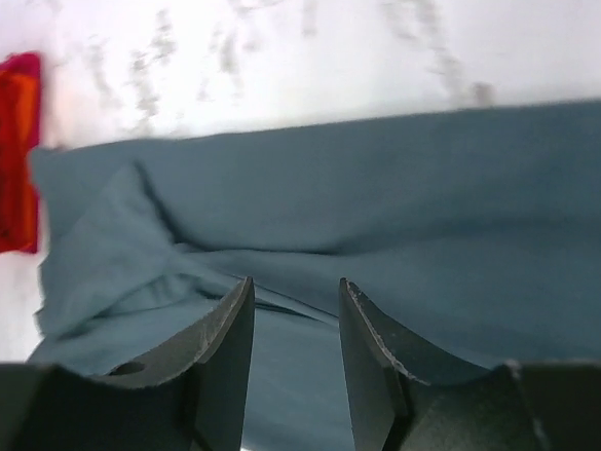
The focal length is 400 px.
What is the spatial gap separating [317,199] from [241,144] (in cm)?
7.7

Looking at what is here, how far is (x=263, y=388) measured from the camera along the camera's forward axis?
284mm

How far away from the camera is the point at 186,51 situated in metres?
0.330

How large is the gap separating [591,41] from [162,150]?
29.6cm

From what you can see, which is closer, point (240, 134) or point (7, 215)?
point (240, 134)

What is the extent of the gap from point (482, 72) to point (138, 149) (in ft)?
0.922

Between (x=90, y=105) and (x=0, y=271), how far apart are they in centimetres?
29.6

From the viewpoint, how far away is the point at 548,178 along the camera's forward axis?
18.6 centimetres

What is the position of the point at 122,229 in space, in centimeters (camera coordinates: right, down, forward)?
(-15.9, 0.4, 35.9)

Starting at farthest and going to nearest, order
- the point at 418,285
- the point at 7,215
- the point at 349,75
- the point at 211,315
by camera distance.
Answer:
the point at 7,215, the point at 349,75, the point at 418,285, the point at 211,315

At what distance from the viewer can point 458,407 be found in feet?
0.147

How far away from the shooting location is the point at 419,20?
0.734 feet

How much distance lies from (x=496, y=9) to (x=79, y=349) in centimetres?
43.6

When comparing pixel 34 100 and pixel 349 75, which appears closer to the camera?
pixel 349 75

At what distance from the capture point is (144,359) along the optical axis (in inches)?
3.14

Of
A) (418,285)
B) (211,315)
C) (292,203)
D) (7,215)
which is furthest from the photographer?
(7,215)

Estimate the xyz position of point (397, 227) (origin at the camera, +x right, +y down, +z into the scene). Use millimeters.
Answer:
(54, 1, 226)

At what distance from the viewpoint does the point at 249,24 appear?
0.959 ft

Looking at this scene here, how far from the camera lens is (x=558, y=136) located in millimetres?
185

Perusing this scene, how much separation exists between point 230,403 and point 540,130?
0.182m

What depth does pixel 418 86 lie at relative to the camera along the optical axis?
0.224 meters

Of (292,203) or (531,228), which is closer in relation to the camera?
(531,228)

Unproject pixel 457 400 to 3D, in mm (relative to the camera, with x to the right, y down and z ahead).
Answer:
(17, 19, 44)
